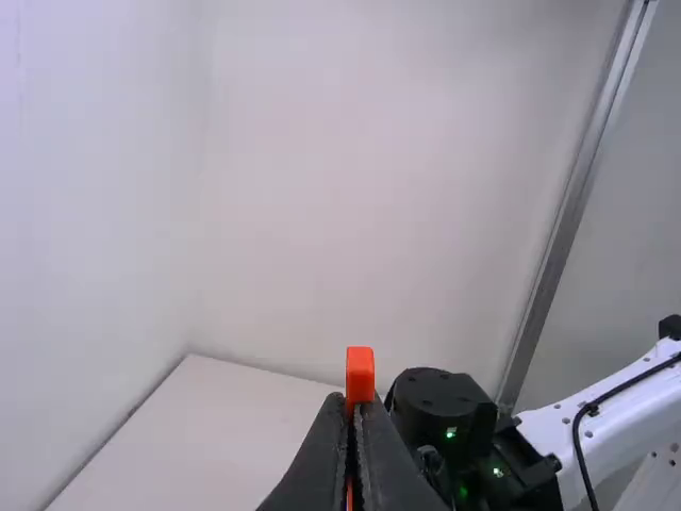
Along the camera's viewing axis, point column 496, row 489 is 304 mm out.
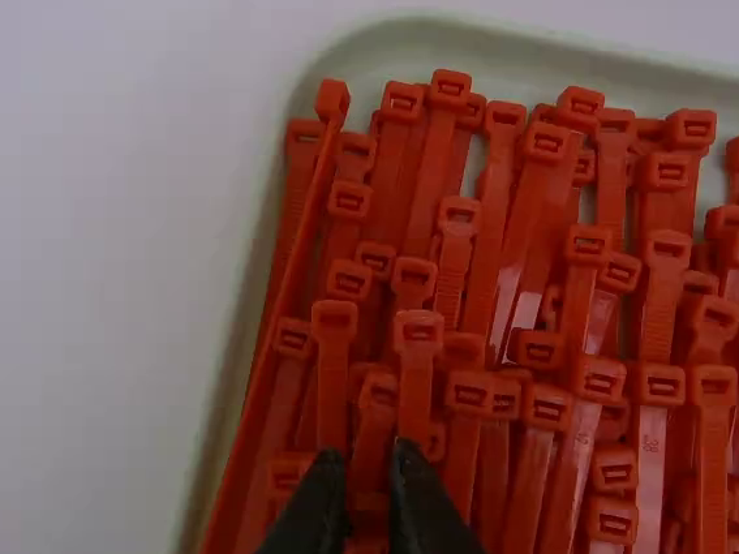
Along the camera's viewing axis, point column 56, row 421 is 117 mm out.
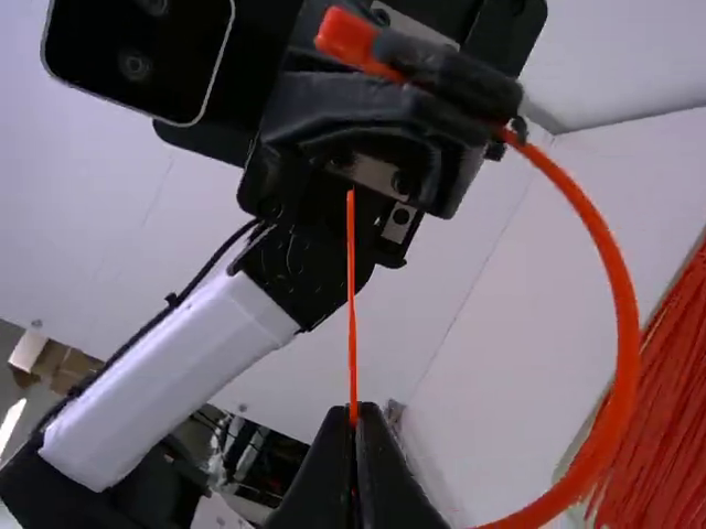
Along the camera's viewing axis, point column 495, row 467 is 582 mm out.
